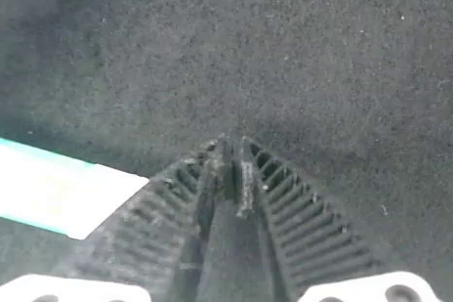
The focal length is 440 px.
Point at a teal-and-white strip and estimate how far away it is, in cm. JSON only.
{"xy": [31, 184], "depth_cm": 13.0}
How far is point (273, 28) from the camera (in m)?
0.146
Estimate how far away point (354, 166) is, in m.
0.146
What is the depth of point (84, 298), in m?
0.074
